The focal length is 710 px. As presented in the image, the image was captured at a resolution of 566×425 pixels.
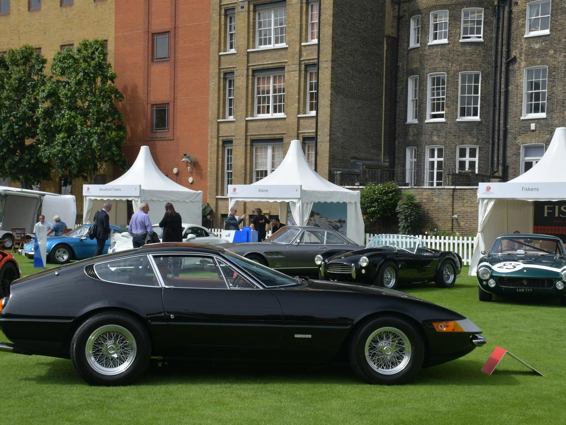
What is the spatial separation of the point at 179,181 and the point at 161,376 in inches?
1207

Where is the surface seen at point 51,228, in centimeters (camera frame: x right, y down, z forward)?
(-818, 55, 2507)

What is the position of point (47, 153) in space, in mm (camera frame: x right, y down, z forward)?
(-12311, -3053, 36988)

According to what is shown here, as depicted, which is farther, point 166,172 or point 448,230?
point 166,172

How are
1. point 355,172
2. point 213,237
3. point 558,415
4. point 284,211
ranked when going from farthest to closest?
point 355,172, point 284,211, point 213,237, point 558,415

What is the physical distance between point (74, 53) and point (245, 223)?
13430 millimetres

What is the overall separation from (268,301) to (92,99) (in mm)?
32109

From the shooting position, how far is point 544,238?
1450cm

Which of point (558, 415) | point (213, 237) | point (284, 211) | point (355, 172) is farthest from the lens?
point (355, 172)

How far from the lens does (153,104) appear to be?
3803cm

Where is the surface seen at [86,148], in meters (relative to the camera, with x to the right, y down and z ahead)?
(-10.08, -3.26, 36.34)

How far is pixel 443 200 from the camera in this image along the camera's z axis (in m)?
29.1

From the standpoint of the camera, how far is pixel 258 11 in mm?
34856

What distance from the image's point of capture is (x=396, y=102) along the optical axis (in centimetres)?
3467

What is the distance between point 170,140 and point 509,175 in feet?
57.1

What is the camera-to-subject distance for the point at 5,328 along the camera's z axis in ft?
21.7

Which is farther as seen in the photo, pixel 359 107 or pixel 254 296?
pixel 359 107

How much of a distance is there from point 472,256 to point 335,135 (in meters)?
13.8

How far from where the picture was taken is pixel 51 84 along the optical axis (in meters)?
37.2

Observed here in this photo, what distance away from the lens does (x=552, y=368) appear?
793 cm

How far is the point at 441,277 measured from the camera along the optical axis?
16.5 metres

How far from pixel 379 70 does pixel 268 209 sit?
876cm

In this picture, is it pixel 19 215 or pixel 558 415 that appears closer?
pixel 558 415
